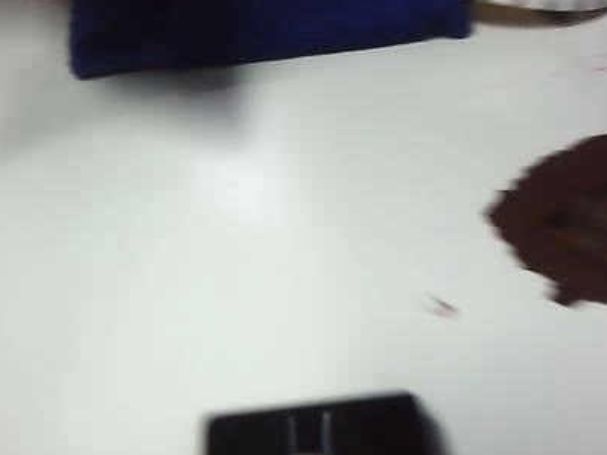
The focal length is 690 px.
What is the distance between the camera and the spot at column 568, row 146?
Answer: Close to 26.1 cm.
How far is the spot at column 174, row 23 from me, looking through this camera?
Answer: The spot at column 174, row 23 sits about 37.8 cm away.
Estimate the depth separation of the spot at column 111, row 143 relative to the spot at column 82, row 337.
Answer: 9.6 cm more distance.
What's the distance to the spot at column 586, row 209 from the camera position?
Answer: 23.0 cm or so.
